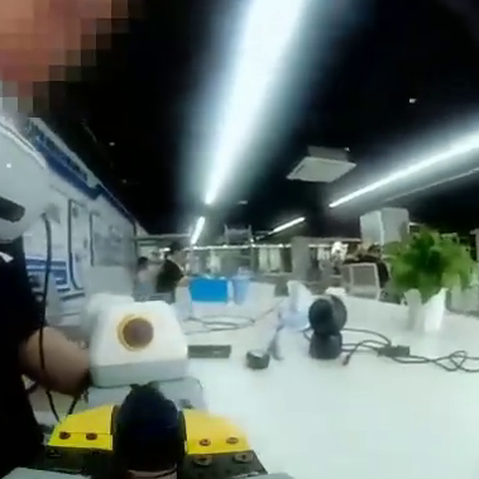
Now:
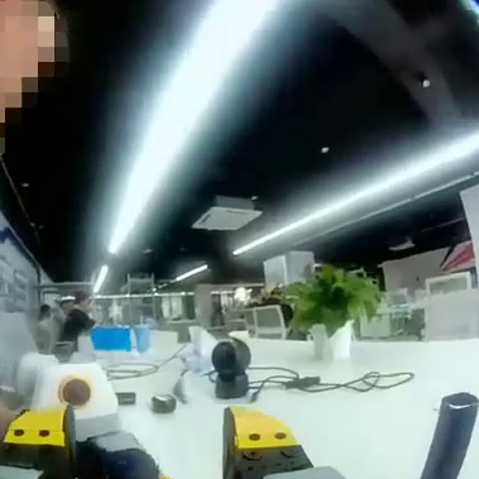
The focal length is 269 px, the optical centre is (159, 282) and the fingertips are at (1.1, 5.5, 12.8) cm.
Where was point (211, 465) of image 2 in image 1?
[296, 429]
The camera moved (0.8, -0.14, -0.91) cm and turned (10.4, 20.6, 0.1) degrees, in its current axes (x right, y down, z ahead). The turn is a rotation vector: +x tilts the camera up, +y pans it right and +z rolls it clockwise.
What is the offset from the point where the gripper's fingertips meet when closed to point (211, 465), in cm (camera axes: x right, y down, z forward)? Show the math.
Same point in image 1: (296, 429)
Lens distortion: too large to triangulate
Depth by eye ~ 28.0 cm
Right of the camera ~ 6.7 cm
Down from the camera ~ 23.4 cm
From the fingertips = (right, down, depth) - fingertips = (6.7, 23.4, 28.0) - (1.1, 5.5, 12.8) = (5.6, 17.9, 15.2) cm
Between the fingers? no
